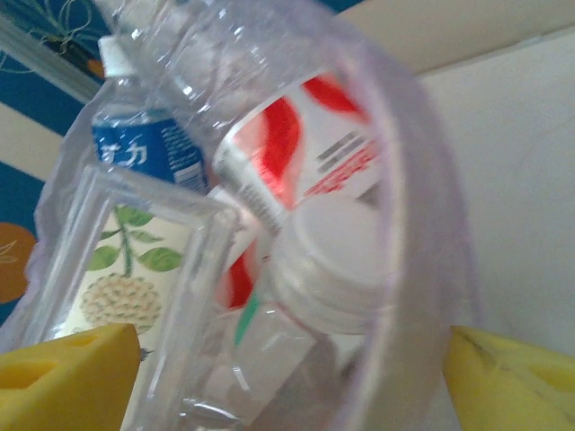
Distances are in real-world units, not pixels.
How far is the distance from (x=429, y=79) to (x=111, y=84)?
444mm

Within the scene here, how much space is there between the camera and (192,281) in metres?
0.12

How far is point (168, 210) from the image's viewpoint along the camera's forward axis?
119 millimetres

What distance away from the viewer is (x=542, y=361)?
71 mm

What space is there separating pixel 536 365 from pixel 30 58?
96.2cm

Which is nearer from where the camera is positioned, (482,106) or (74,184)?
(74,184)

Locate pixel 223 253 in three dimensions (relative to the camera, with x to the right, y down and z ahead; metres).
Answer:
(-0.023, 0.014, 0.128)

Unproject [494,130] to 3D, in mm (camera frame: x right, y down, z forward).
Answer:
(241, -98, 405)

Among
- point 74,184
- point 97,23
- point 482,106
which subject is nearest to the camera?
point 74,184

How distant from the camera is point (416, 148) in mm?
94

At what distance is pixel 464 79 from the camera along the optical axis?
0.46 m

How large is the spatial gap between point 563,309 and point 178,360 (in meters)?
0.32

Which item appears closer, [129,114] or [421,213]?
[421,213]

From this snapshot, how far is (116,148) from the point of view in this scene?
0.20m

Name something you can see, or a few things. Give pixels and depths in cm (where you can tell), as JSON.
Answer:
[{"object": "blue-labelled bottle", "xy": [148, 148], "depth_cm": 20.1}, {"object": "red-labelled bottle", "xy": [305, 153], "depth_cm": 12.4}, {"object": "white-capped bottle", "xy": [332, 260]}]

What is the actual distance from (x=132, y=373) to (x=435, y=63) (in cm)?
57.4

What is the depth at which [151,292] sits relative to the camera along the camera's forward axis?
11.8 cm

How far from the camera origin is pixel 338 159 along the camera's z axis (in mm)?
120
